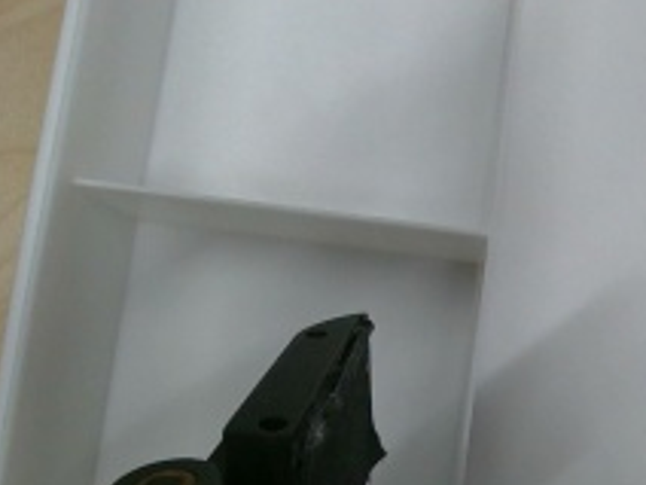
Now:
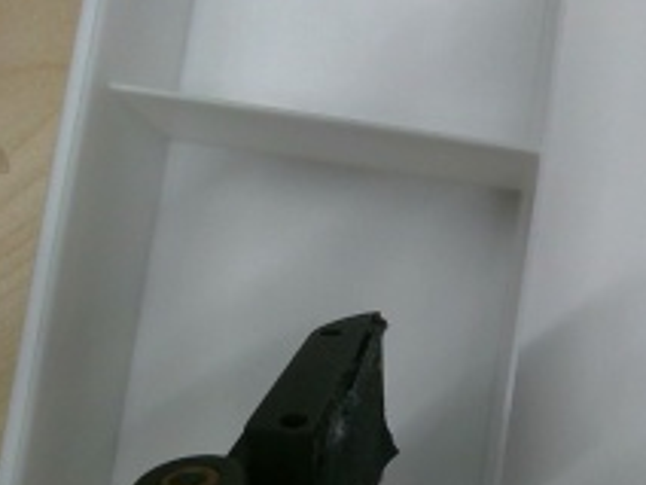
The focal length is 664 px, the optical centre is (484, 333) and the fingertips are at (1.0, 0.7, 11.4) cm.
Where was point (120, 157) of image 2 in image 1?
[86, 246]
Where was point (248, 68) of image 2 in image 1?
[212, 156]
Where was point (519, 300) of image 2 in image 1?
[475, 346]
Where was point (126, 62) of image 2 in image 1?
[90, 160]
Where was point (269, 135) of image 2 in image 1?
[230, 223]
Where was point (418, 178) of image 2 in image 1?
[378, 254]
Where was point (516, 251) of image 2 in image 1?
[472, 312]
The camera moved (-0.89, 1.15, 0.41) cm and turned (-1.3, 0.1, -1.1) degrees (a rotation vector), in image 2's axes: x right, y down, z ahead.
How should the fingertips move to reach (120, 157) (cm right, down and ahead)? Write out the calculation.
Match in image 1: (86, 246)
Lens distortion: small
Corrected for the turn = (86, 246) rotated by (1.3, -0.1, 1.1) degrees = (85, 223)
Parallax in y = 223 - 157 = 66 px
Pixels from centre = 223 - 333 = -110 px
Depth = (focal length * move down - pixels from centre * move ahead) / parallax = (664 * 1.15 - (-110) * 0.41) / 66 = (763.6 - (-45.1)) / 66 = 808.7 / 66 = 12.3 cm
Right of the camera = (x - centre x) * depth / focal length = (120 - 484) * 12.3 / 664 = -6.7 cm
Down from the camera = (y - centre y) * depth / focal length = (157 - 333) * 12.3 / 664 = -3.3 cm
Offset = (right, down, depth) - fingertips = (-6.7, -3.3, 12.3) - (1.0, 0.7, 11.4) = (-7.7, -4.0, 0.9) cm
If I closed now, would that point be between the fingertips? no
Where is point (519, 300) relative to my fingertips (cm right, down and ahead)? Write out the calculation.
Match in image 1: (475, 346)
Lens distortion: small
Corrected for the turn = (475, 346) rotated by (1.3, -0.1, 1.1) degrees = (474, 331)
Parallax in x = 474 - 519 = -45 px
Pixels from centre = 474 - 484 = -10 px
Depth = (focal length * move right - pixels from centre * move ahead) / parallax = (664 * (-0.89) - (-10) * 0.41) / (-45) = (-590.96 - (-4.1)) / (-45) = -586.86 / (-45) = 13.0 cm
Right of the camera = (x - centre x) * depth / focal length = (519 - 484) * 13.0 / 664 = 0.7 cm
Down from the camera = (y - centre y) * depth / focal length = (300 - 333) * 13.0 / 664 = -0.6 cm
Offset = (right, down, depth) - fingertips = (0.7, -0.6, 13.0) - (1.0, 0.7, 11.4) = (-0.3, -1.3, 1.6) cm
If I closed now, would that point be between the fingertips? no
